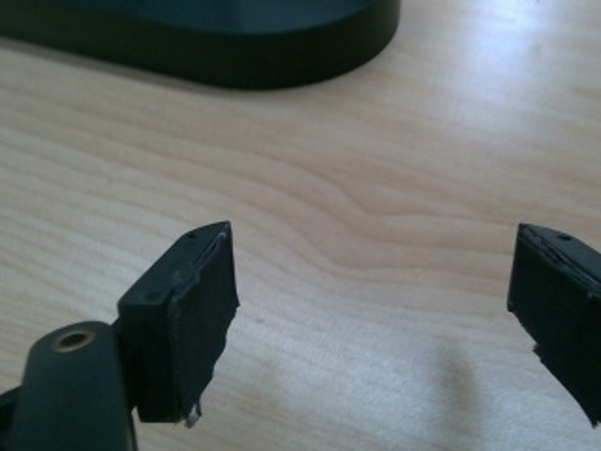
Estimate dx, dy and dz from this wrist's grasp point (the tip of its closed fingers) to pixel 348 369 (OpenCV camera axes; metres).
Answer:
(-0.004, 0.037, 0.012)

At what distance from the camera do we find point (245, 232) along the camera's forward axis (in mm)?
155

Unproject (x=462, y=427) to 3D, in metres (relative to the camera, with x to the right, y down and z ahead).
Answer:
(0.046, 0.057, 0.112)

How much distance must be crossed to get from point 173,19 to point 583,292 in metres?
0.188

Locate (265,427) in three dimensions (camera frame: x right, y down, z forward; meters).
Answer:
(-0.010, 0.057, 0.116)

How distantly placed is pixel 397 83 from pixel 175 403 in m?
0.176

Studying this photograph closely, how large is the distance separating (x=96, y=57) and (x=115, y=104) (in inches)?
1.58

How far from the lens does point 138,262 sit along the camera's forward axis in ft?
0.493

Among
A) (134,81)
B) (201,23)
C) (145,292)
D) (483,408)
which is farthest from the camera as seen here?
(134,81)

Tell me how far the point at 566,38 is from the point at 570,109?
0.061 m

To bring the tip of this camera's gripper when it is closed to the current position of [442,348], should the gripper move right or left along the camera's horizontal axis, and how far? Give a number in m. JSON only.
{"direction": "right", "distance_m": 0.025}

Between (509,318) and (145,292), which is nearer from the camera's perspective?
(145,292)

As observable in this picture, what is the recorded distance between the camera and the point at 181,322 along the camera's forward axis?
0.229 feet

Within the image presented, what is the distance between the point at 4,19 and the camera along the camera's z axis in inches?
8.98

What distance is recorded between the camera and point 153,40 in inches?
7.63

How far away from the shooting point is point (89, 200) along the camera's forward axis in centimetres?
16.8

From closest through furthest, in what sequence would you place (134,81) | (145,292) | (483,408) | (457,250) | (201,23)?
(145,292) < (483,408) < (457,250) < (201,23) < (134,81)

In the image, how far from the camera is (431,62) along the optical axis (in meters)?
0.205

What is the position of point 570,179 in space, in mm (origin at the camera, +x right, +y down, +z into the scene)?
(111, -19, 158)

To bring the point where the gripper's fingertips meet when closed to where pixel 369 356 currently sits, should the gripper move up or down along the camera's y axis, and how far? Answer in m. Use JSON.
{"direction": "down", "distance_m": 0.034}

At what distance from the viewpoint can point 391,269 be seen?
14.1cm

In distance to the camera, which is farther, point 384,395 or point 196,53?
point 196,53

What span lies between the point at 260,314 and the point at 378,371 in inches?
1.65

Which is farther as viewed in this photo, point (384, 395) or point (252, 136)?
point (252, 136)

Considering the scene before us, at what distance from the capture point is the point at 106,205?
0.166m

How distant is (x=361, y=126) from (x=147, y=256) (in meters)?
0.104

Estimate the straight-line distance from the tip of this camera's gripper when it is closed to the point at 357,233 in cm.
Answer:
3.9
